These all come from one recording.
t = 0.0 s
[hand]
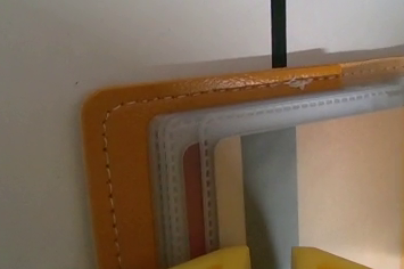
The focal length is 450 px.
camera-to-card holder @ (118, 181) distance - 8cm
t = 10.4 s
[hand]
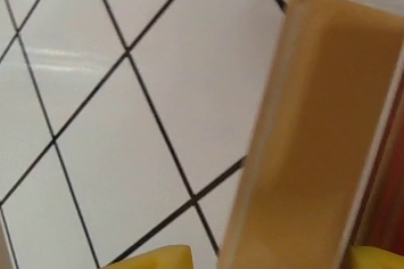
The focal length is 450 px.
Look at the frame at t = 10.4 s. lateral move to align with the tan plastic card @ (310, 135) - right by 1cm
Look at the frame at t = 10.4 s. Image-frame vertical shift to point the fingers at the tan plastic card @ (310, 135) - up
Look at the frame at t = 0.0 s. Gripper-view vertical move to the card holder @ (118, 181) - up
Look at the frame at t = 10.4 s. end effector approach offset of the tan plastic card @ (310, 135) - 4cm
